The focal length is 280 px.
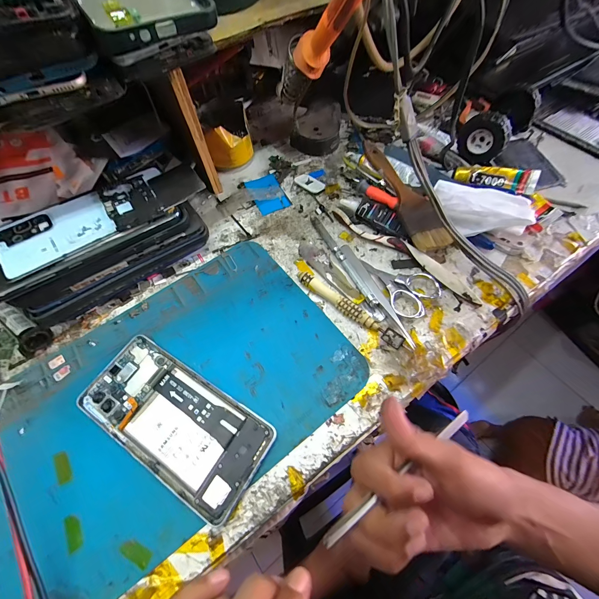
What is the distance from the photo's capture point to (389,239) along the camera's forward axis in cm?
30.0

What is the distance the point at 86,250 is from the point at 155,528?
0.715ft

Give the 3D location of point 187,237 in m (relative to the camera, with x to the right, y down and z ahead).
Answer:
(-0.111, -0.062, 0.279)

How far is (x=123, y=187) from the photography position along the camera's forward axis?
0.271 m

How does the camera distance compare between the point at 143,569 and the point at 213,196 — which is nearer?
the point at 143,569

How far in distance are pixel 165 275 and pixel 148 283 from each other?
18 millimetres

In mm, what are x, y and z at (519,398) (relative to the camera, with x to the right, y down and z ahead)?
(822, 369, 1054)

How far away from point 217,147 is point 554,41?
1.978 ft

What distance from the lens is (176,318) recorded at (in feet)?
0.908

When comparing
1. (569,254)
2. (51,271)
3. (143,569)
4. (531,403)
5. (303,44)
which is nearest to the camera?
(143,569)

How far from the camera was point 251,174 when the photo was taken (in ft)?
1.219

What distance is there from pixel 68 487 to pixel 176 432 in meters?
0.090

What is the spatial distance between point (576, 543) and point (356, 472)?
0.183 m

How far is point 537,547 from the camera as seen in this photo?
0.675 ft

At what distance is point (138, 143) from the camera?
29.6 centimetres

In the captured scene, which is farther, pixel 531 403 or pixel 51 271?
pixel 531 403

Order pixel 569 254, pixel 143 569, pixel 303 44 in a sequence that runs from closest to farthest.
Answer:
pixel 143 569
pixel 303 44
pixel 569 254

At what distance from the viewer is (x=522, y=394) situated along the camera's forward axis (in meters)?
1.054

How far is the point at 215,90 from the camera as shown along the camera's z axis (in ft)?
1.414

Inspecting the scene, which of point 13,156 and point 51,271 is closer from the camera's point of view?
point 51,271

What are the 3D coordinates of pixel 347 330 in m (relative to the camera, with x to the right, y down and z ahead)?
(0.045, 0.029, 0.264)

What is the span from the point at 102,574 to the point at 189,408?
4.43 inches

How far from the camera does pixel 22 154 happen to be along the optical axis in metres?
0.279
